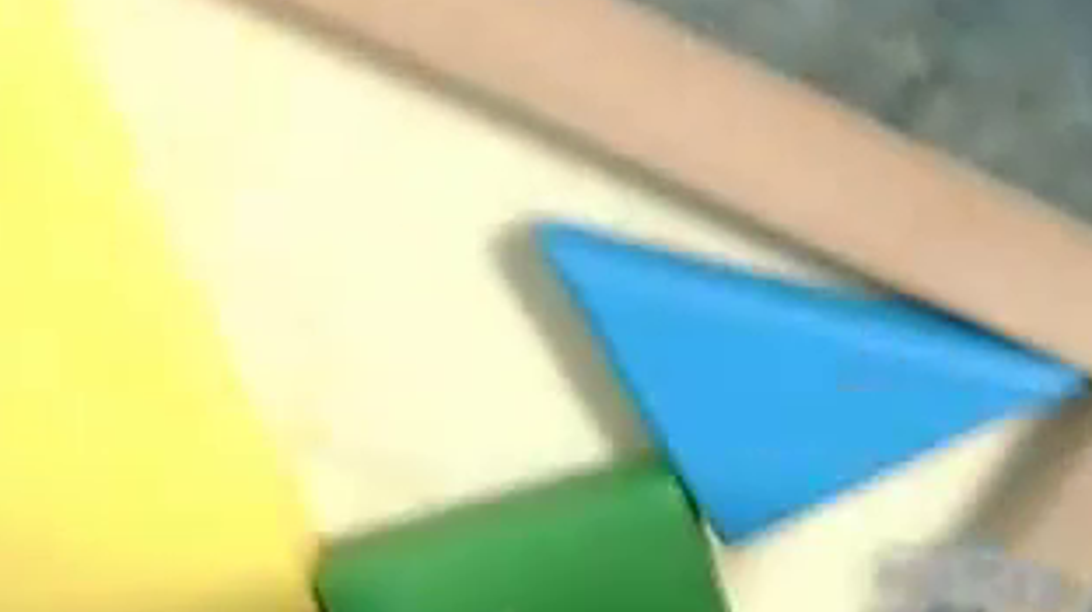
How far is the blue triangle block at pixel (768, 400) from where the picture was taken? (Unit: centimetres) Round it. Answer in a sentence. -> I'd say 14cm.
